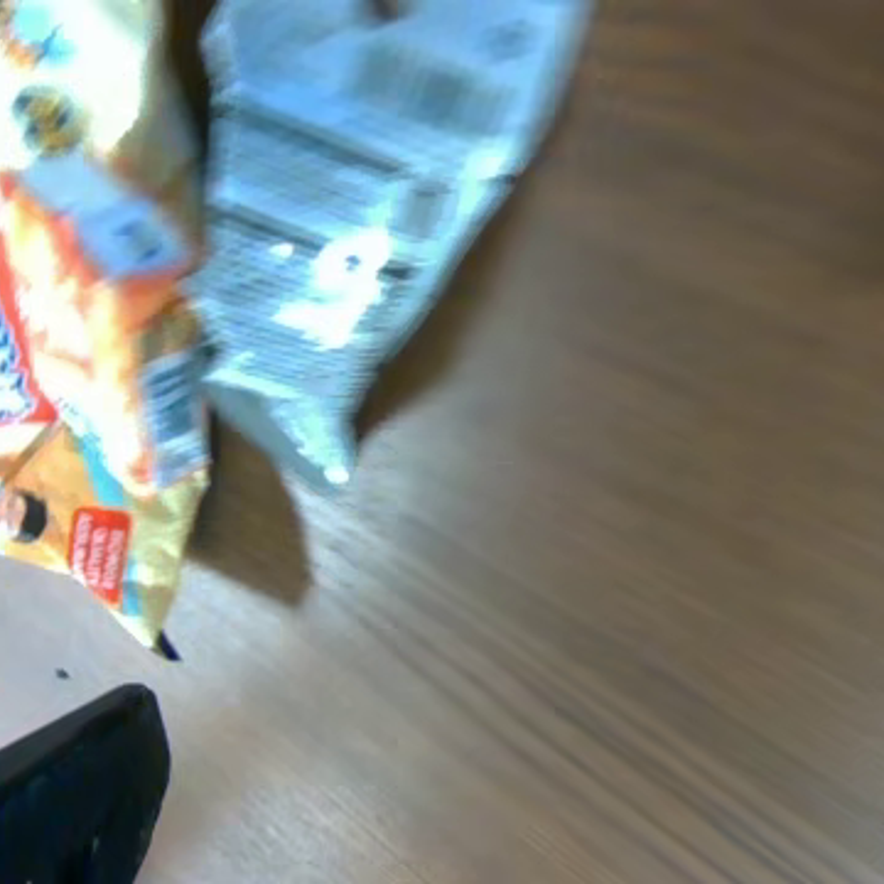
So is the teal Listerine pack at [389, 99] left of the fingers, or right of them? Left
I want to know how far the teal Listerine pack at [389, 99] is from the camera. Measure in m. 0.17 m
Please tell me if, in the camera image, the end effector must shift up or down to be aimed at the teal Listerine pack at [389, 99]. Up
